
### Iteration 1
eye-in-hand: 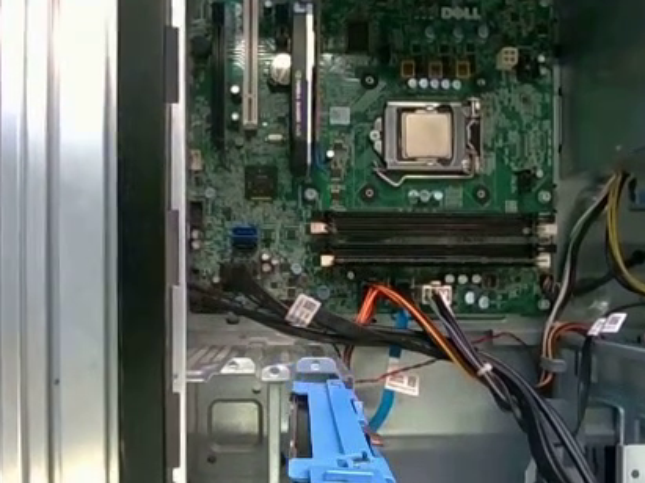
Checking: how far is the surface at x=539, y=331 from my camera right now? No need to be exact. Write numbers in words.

four hundred twenty-five millimetres


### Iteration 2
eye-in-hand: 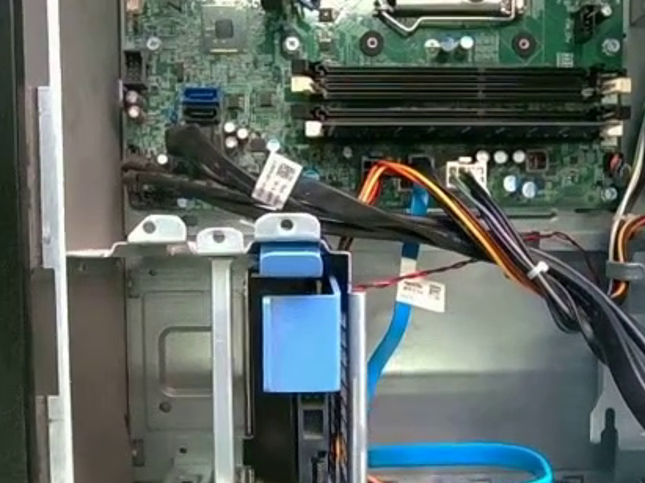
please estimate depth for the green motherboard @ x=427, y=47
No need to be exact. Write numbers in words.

three hundred ten millimetres

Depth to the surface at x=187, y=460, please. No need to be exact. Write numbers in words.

three hundred eleven millimetres

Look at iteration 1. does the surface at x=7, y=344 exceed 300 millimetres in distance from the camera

yes

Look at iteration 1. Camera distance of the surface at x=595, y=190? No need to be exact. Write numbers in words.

four hundred thirty-six millimetres

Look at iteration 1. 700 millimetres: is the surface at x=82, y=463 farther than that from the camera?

no

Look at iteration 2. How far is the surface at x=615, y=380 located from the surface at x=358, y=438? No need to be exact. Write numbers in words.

one hundred four millimetres

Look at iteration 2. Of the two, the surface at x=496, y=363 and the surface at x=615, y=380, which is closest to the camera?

the surface at x=615, y=380

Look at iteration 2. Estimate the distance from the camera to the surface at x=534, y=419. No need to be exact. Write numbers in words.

three hundred thirty millimetres

